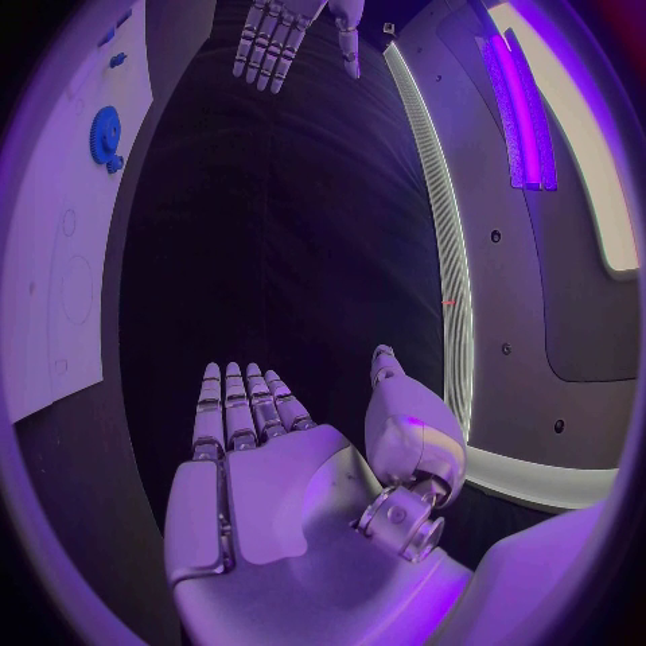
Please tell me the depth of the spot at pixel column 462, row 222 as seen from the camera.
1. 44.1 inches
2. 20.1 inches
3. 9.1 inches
1. 44.1 inches
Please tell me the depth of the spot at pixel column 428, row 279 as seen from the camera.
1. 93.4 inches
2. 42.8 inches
2. 42.8 inches
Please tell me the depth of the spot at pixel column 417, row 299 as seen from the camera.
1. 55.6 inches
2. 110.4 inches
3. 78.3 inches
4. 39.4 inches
4. 39.4 inches
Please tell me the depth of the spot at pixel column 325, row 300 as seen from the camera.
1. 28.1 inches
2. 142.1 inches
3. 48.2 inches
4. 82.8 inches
1. 28.1 inches
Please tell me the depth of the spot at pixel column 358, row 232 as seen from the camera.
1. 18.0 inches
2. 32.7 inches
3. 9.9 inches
2. 32.7 inches
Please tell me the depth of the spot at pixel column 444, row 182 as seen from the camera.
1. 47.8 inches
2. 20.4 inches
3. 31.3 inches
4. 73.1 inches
1. 47.8 inches
